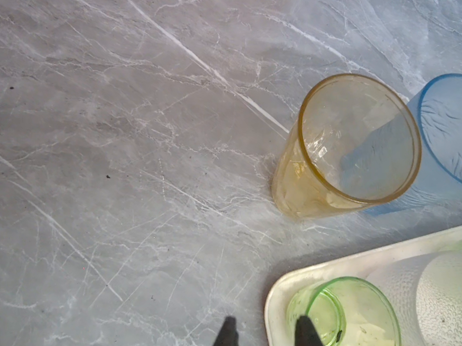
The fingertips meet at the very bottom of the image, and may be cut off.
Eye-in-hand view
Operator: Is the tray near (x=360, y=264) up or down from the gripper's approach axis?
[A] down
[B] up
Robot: A
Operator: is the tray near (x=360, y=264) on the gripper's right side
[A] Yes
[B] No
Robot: A
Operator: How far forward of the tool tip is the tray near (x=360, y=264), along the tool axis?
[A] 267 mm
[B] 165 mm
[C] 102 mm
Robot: B
